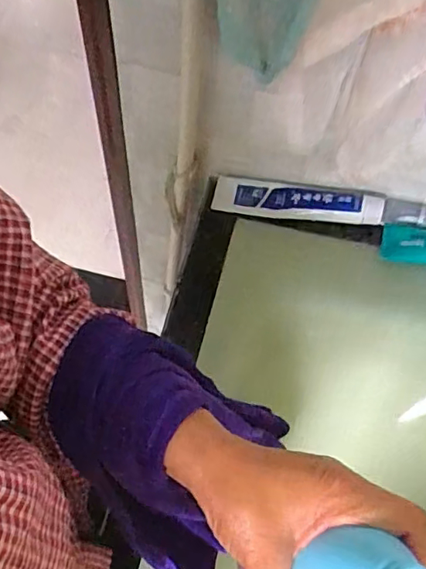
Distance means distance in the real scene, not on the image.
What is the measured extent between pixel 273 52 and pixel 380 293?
307 millimetres

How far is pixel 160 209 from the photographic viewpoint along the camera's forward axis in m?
0.88

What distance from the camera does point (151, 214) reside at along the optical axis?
35.43 inches

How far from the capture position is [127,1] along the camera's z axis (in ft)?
2.03

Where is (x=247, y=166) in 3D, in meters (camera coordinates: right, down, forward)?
(0.044, -0.146, 0.773)

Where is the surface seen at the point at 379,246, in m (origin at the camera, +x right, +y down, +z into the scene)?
(0.209, -0.037, 0.714)

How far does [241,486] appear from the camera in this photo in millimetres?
277

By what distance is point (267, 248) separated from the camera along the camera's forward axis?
27.96 inches

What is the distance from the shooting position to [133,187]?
0.88 metres

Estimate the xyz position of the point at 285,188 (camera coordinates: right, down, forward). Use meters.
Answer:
(0.092, -0.112, 0.738)

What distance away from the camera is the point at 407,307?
67.9 cm

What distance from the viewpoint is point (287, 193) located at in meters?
0.73

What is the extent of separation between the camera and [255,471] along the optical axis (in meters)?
0.28
